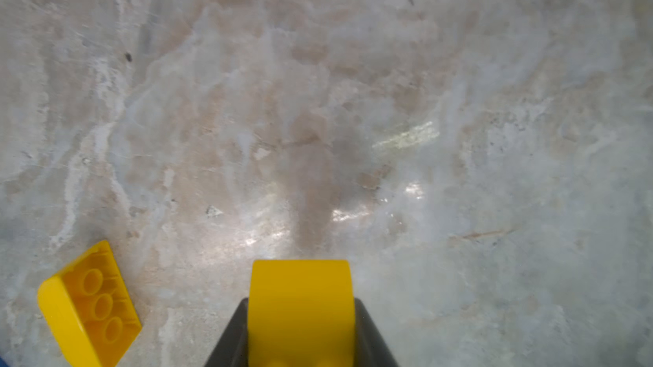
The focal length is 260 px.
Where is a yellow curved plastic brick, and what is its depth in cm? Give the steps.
Location: (83, 297)
Edge pixels: (68, 264), (118, 362)
Span in the image = sqrt((118 - 68)^2 + (362 - 264)^2) = 110 px
Physical span ≈ 6.4 cm
Depth = focal length * physical span / span in the image = 260 * 6.4 / 110 = 15.1 cm
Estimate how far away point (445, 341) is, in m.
0.16
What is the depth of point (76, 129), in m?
0.14
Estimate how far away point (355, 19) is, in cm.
11.6
